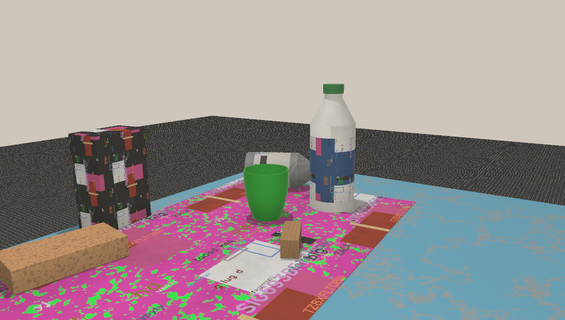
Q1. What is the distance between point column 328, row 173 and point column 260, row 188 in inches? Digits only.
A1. 4.2

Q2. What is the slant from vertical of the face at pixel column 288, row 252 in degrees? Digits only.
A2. 0

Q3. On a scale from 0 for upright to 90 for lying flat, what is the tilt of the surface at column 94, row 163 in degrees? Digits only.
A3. 0

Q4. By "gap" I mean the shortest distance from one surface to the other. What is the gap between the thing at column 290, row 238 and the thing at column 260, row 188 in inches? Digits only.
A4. 2.0

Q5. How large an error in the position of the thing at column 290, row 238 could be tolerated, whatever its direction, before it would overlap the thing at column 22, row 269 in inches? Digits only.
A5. 6.8

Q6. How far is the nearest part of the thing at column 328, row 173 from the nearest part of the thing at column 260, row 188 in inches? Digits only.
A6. 1.7

